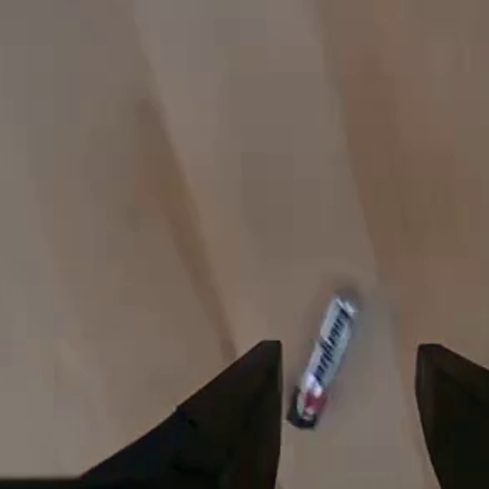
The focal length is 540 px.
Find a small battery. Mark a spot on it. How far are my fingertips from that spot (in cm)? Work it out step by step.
Where the fingertips would meet: pixel (347, 365), depth: about 11.0 cm
Small battery: pixel (336, 331), depth: about 17.2 cm
Ahead = object depth - fingertip depth = 17.2 - 11.0 = 6.2 cm
Right of the fingertips: about 0.2 cm
Down from the fingertips: about 0.0 cm
Total distance = sqrt(ahead^2 + right^2 + down^2) = sqrt(6.2^2 + 0.2^2 + 0.0^2) = 6.2 cm
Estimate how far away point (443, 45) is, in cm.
14.9
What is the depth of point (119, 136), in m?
0.16
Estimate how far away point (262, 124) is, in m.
0.15
